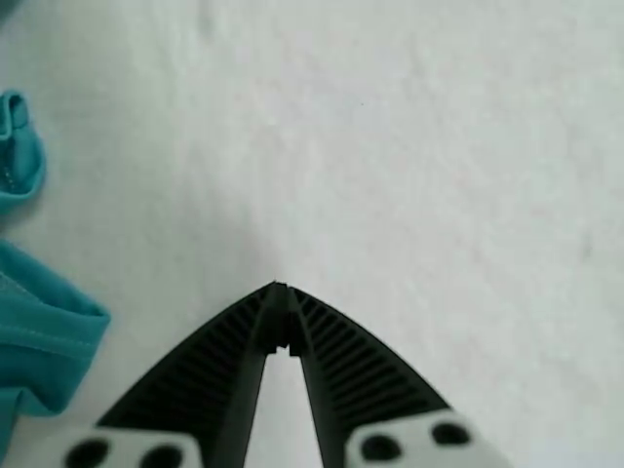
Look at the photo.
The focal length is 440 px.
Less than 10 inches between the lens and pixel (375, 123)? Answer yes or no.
Yes
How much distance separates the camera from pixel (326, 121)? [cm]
13.8 centimeters
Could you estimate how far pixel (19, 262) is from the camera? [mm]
150 millimeters
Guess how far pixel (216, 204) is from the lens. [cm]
14.5 centimeters
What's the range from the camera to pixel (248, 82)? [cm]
13.8 centimeters
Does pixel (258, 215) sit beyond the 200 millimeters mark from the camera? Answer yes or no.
No
